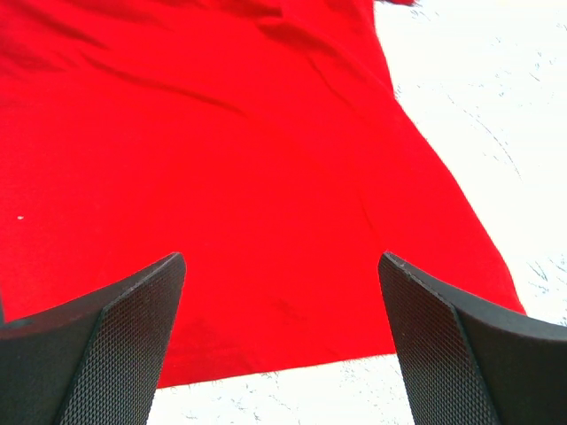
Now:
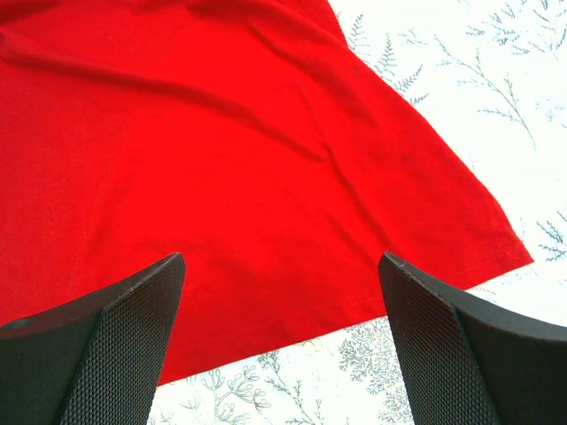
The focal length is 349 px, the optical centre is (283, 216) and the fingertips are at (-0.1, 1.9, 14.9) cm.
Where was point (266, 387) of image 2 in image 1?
[267, 403]
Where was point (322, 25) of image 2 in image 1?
[375, 73]
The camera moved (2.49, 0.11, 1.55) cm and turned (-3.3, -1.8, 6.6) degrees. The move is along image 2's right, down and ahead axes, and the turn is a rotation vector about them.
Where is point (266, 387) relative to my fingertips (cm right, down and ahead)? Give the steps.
Match in image 1: (267, 403)
Lens distortion: small
With the camera's turn undone = (267, 403) rotated by (3.3, 1.8, -6.6) degrees = (298, 378)
Shift in x = 298 - 266 = 32 px
Pixels from centre = 298 - 283 = 15 px
Depth = (focal length * move right - pixels from centre * move ahead) / shift = (349 * 2.49 - 15 * 1.55) / 32 = (869.01 - 23.25) / 32 = 845.76 / 32 = 26.4 cm
Right of the camera = (x - centre x) * depth / focal length = (266 - 283) * 26.4 / 349 = -1.3 cm
Down from the camera = (y - centre y) * depth / focal length = (387 - 216) * 26.4 / 349 = 12.9 cm
Offset = (right, down, depth) - fingertips = (-1.3, 12.9, 26.4) - (-0.1, 1.9, 14.9) = (-1.2, 11.0, 11.5) cm
Would closing now pinch that exact spot? no
